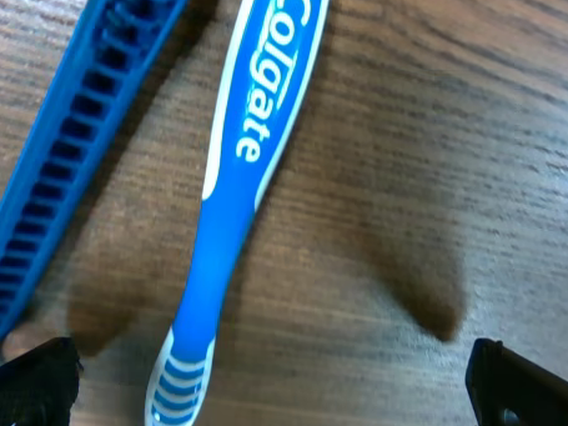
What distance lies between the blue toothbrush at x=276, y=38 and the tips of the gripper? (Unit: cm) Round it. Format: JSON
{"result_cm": 7}
